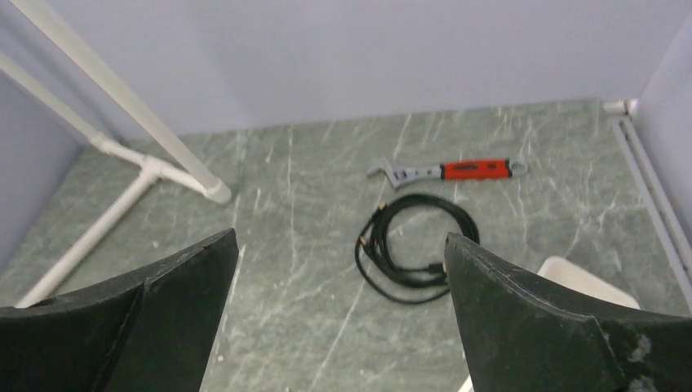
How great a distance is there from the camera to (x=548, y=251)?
0.480m

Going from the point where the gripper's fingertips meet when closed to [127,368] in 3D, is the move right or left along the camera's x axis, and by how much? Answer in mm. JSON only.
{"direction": "left", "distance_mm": 45}

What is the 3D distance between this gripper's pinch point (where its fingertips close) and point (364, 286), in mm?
376

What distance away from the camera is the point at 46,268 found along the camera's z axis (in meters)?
0.654

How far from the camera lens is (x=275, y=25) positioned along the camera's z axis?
551mm

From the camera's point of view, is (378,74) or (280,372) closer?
(280,372)

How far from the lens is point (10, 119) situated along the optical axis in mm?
718

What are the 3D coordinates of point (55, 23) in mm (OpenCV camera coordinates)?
(-305, -176, 360)

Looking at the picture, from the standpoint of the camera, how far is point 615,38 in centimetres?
51.7

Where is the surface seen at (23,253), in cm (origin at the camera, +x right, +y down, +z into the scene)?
(-64.5, 11.6, 68.7)

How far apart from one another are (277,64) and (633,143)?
23.43 inches

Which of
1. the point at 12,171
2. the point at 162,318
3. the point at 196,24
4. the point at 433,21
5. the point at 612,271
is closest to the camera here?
the point at 162,318

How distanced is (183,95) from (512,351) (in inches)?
29.72

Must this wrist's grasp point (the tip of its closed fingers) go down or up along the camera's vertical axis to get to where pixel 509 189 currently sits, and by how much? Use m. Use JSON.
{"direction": "up", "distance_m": 0.027}

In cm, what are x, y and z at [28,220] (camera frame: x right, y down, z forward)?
(-68.7, 5.4, 74.4)

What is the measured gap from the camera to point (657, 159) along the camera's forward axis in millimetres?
543

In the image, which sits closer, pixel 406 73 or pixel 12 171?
pixel 406 73

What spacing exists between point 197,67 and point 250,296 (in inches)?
16.40

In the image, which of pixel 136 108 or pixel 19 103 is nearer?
pixel 136 108

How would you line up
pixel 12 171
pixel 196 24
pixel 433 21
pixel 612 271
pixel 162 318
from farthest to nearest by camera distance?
pixel 12 171 → pixel 196 24 → pixel 433 21 → pixel 612 271 → pixel 162 318

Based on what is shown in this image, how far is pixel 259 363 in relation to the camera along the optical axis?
0.479 m

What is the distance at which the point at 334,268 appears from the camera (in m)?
0.533

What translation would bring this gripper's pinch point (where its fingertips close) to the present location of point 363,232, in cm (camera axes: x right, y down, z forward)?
(2.3, 4.0, 40.3)

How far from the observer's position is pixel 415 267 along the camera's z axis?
507mm

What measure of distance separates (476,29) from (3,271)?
950 mm

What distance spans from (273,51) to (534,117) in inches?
18.15

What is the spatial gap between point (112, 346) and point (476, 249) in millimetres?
103
